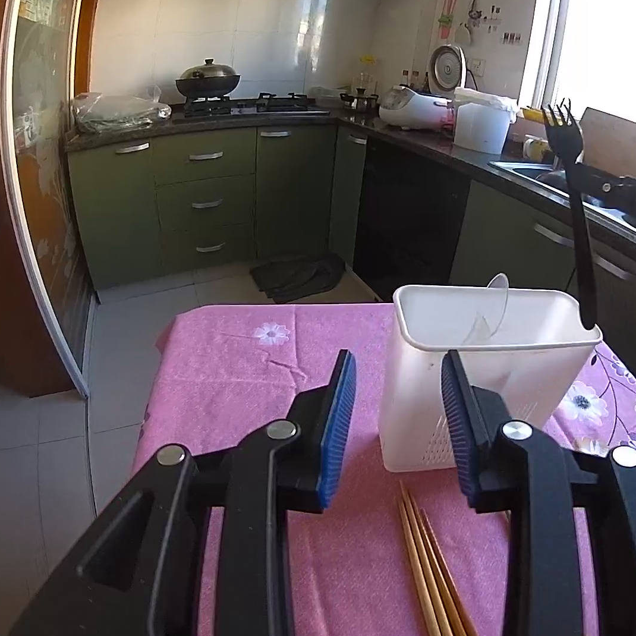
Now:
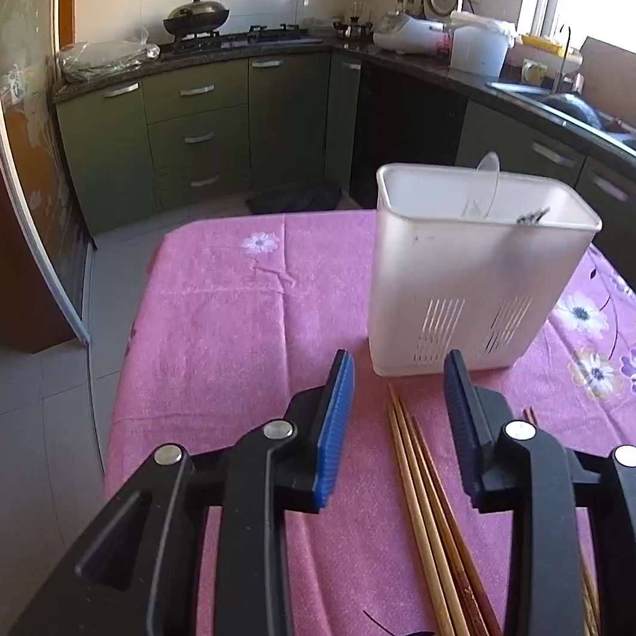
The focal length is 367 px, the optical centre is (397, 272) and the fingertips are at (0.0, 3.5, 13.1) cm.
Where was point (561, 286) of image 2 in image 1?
[564, 391]
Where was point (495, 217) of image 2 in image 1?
[502, 334]
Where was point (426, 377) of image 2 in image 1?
[434, 473]
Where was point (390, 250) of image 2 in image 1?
[406, 374]
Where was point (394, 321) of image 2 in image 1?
[407, 429]
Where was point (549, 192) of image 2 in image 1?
[553, 303]
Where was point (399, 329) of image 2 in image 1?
[411, 435]
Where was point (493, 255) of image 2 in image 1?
[500, 374]
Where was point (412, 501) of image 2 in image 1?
[421, 583]
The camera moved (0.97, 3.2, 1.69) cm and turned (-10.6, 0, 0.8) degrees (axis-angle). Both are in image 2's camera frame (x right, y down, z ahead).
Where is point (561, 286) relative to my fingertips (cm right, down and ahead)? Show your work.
Same point in image 1: (564, 391)
Lens distortion: too large to triangulate
Depth: about 24.3 cm
Right of the camera: about 11.8 cm
Down from the camera: about 1.0 cm
From the fingertips = (right, down, depth) - fingertips = (11.8, 1.0, 24.3) - (0.0, 3.5, 13.1) = (11.8, -2.5, 11.2) cm
Between the fingers? no
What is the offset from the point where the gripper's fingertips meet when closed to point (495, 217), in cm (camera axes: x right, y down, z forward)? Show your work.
Same point in image 1: (502, 334)
Lens distortion: too large to triangulate
Depth: about 25.7 cm
Right of the camera: about 7.1 cm
Down from the camera: about -4.0 cm
From the fingertips = (right, down, depth) - fingertips = (7.1, -4.0, 25.7) - (0.0, 3.5, 13.1) = (7.1, -7.5, 12.6) cm
Between the fingers? no
